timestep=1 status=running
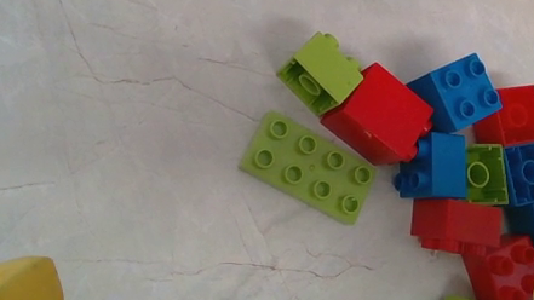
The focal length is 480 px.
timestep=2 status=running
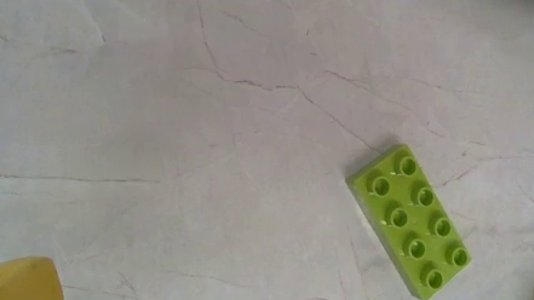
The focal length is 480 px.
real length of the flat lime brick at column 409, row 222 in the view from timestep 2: 6.3 cm
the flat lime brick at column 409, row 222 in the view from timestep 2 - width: 3.3 cm
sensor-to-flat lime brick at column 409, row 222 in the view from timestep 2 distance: 21.0 cm
